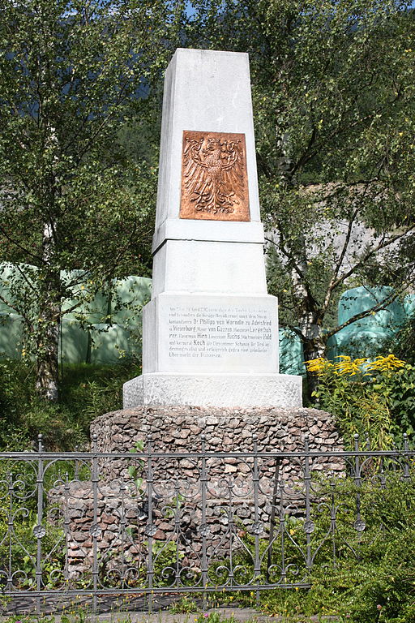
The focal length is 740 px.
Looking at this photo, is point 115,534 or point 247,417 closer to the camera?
point 115,534

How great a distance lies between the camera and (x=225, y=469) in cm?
715

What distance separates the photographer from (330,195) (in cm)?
1467

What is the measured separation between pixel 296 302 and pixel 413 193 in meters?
3.13

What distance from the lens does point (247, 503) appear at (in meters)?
6.39

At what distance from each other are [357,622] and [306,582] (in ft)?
2.18

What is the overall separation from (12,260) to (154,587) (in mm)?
9305

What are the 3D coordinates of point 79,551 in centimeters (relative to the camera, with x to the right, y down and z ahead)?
(-103, 193, 597)

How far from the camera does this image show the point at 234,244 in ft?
27.9

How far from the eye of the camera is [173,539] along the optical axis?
607 cm

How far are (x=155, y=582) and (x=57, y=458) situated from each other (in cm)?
140

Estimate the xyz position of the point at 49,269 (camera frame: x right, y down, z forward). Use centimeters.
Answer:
(-278, -74, 1305)

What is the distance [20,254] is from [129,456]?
9.78 meters

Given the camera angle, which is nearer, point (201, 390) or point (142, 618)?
point (142, 618)

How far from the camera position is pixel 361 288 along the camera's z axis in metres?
17.0

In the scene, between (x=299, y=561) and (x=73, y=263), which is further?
(x=73, y=263)

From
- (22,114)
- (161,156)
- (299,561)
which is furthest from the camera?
(22,114)

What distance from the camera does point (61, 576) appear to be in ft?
19.7

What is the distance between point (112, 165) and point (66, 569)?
1218 centimetres

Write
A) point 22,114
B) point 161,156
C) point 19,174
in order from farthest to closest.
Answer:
point 22,114
point 19,174
point 161,156

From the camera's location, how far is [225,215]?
861 centimetres

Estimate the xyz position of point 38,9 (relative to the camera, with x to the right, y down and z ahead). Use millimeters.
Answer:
(-3100, -5538, 13578)

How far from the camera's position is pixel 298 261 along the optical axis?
14367 mm
